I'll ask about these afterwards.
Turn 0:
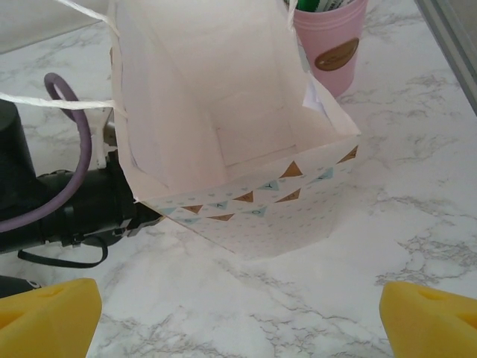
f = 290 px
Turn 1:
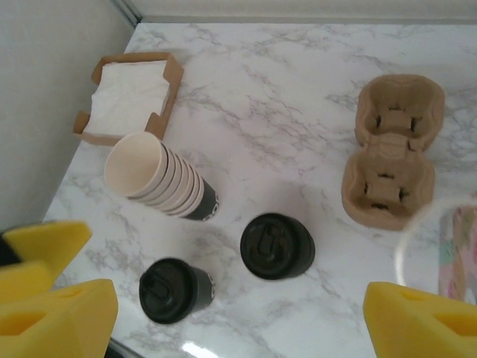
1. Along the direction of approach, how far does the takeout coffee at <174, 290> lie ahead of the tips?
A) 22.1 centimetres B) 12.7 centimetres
A)
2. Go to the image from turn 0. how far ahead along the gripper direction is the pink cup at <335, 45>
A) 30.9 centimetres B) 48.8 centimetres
A)
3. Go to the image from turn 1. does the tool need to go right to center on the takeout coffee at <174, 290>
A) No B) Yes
A)
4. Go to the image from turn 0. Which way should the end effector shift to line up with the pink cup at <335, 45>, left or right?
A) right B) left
A)
